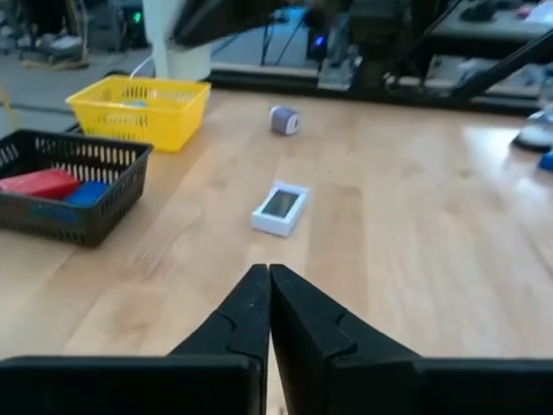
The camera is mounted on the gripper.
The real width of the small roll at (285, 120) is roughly four centimetres.
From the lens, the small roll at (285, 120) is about forty-nine centimetres away.
